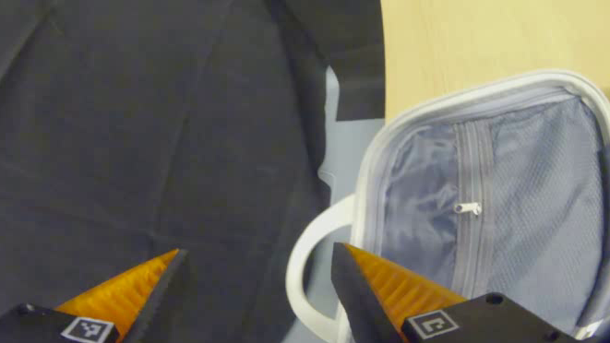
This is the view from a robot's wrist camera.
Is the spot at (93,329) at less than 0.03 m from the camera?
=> No.
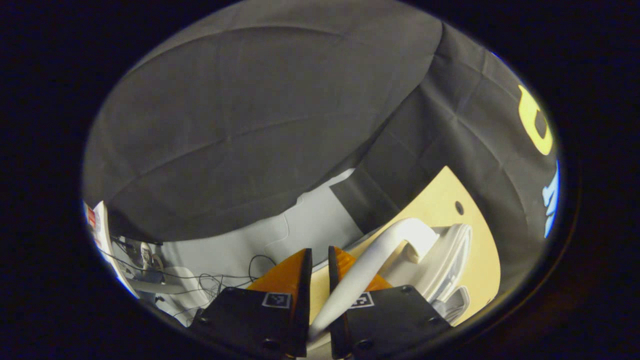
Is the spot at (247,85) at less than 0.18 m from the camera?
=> No.
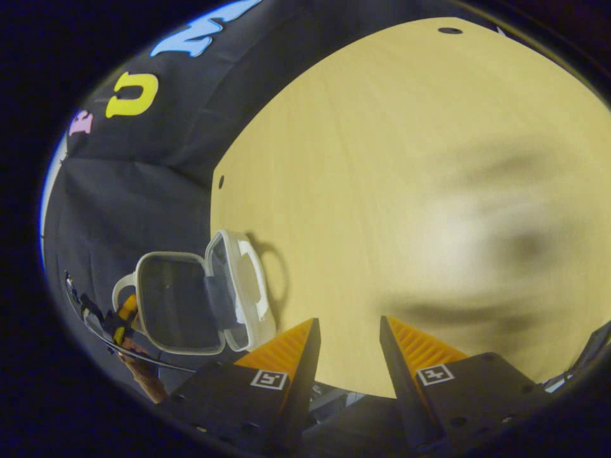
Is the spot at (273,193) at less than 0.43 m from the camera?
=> Yes.
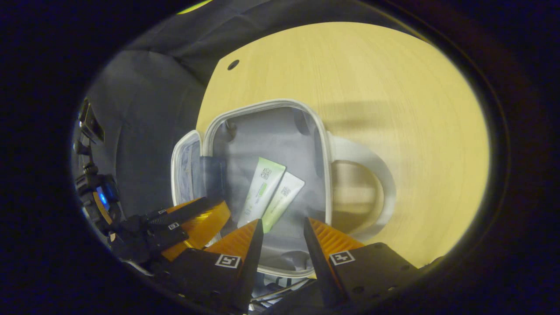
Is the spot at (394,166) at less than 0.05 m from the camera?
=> No.
